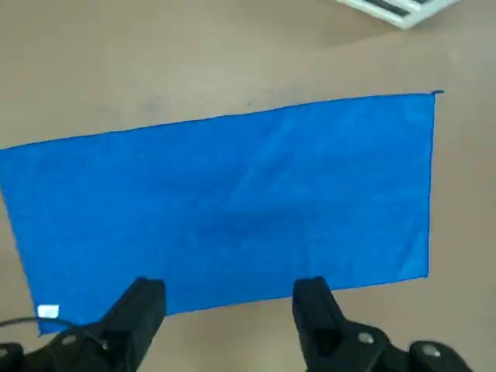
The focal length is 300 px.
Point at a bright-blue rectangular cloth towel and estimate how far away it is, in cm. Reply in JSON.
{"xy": [225, 204], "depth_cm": 52.0}
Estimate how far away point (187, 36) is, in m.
0.47
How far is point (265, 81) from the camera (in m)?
0.48
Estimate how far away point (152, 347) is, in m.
0.58
